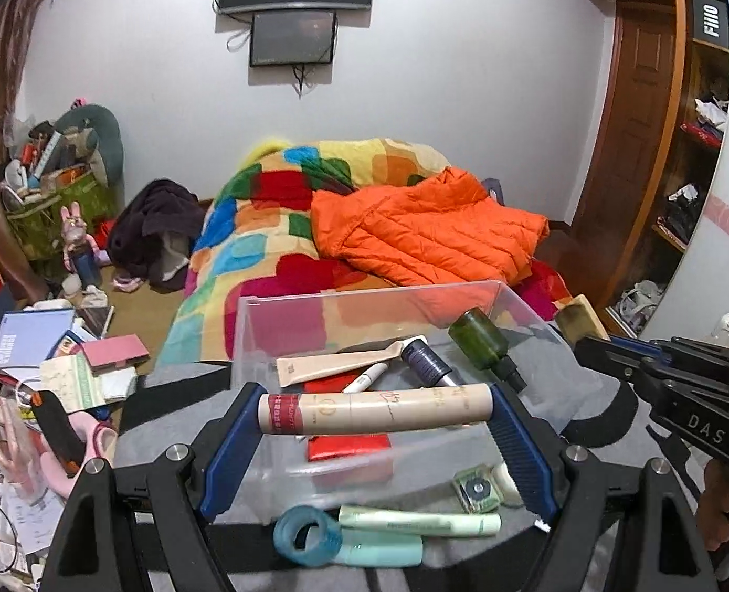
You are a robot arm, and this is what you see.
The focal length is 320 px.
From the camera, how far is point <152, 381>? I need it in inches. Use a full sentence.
Seen from the camera, point <152, 381> lies at a depth of 10.0in.
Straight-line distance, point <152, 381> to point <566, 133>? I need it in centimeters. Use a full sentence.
The 3D distance between point <152, 381> and point <566, 133> comes to 252.0cm.
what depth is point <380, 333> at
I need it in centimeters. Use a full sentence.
Point <380, 333> lies at roughly 30.9cm from the camera.
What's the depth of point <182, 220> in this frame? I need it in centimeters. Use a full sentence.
In this image, the depth of point <182, 220> is roughly 78.1cm.
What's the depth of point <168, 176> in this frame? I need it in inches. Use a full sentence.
The range from the camera to point <168, 176> is 56.7in.
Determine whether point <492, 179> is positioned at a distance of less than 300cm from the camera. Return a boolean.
true
